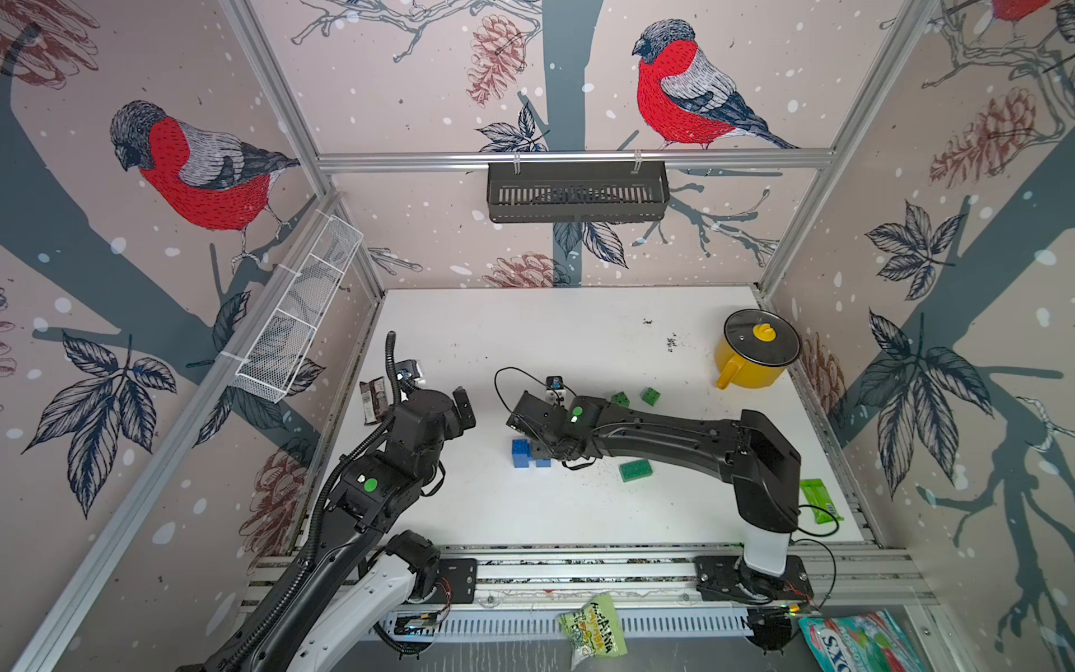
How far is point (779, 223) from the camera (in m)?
1.10
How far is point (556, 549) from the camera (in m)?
0.81
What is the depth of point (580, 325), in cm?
114.2
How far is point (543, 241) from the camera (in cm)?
115.7
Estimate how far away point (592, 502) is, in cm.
84.8
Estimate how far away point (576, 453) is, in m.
0.57
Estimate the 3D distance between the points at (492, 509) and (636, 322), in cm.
61.6
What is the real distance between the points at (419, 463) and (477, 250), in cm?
76.6
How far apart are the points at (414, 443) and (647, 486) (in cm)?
55.0
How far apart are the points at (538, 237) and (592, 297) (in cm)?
25.7
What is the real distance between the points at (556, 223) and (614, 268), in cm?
23.6
